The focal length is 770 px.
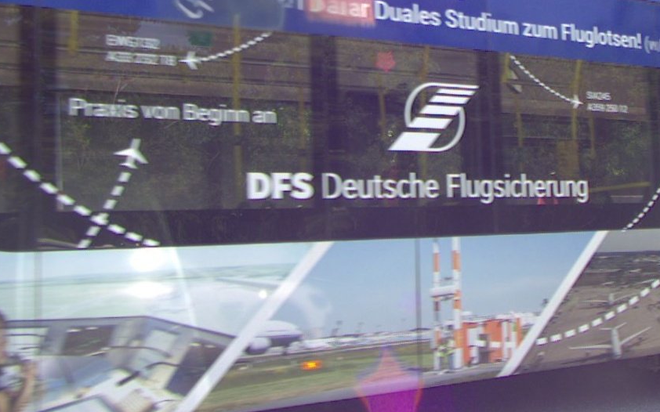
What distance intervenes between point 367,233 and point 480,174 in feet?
2.94

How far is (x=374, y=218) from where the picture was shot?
15.0 ft

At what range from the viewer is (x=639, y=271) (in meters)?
5.37

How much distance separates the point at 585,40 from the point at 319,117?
2116mm

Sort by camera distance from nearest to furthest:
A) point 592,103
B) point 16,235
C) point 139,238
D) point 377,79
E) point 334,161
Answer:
point 16,235 < point 139,238 < point 334,161 < point 377,79 < point 592,103

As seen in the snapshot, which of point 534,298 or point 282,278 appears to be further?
point 534,298

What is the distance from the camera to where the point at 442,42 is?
4.74 meters

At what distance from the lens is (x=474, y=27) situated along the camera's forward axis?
487 cm

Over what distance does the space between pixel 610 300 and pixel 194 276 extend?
2878mm

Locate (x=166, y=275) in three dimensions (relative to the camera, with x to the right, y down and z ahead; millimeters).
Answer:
(-822, 337, 4032)

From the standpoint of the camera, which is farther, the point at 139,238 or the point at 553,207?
the point at 553,207

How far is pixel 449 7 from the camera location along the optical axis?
4.82 metres

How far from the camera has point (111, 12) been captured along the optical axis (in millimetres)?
3947

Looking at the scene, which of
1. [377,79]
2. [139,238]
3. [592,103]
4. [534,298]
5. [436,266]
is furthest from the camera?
[592,103]

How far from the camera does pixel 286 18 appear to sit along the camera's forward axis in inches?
171

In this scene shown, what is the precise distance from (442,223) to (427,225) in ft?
0.36

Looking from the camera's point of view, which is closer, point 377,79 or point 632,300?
point 632,300

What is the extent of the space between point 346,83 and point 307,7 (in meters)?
2.53

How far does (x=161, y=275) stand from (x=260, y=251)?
1.77 ft

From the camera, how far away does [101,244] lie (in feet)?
12.8

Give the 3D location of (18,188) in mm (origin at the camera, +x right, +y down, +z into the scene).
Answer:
(-1478, -86, 3833)

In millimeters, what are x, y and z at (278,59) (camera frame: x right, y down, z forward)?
(-336, -943, 5186)

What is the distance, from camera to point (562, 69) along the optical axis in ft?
16.5
